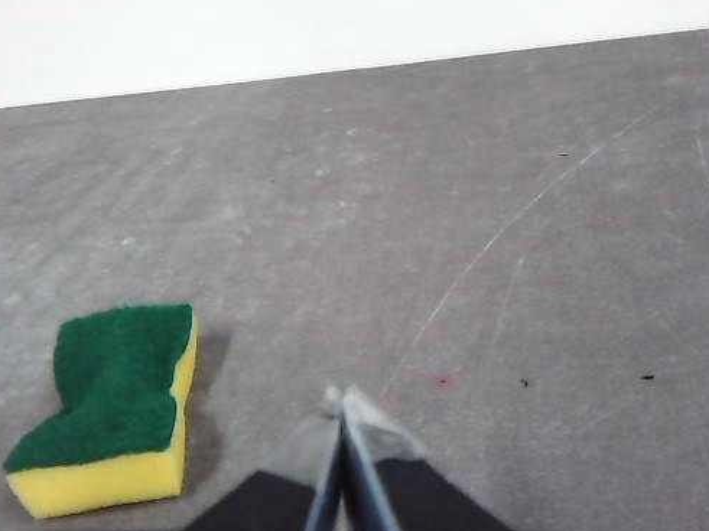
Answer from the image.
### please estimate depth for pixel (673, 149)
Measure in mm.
477 mm

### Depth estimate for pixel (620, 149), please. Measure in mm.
489 mm

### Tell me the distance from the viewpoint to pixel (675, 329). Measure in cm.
31.6 cm

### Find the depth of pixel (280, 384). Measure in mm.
323 mm

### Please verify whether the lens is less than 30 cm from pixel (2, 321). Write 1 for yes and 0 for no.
0

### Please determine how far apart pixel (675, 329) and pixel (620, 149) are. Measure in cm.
21.3 cm

